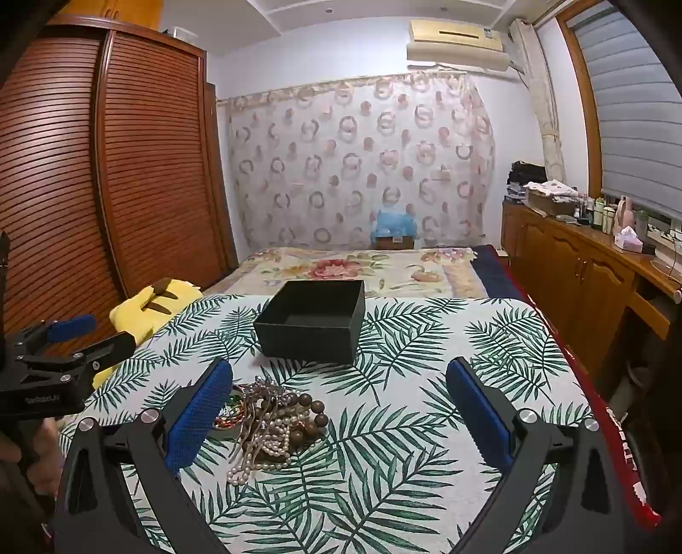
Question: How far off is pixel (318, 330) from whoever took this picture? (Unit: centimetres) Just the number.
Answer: 30.5

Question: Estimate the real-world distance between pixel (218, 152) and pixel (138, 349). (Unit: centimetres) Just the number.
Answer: 218.4

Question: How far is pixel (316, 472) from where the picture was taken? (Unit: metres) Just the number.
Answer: 0.190

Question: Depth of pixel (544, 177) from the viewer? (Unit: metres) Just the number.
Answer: 1.453

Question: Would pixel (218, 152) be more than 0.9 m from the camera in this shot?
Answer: Yes

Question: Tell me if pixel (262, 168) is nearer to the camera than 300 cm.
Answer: Yes

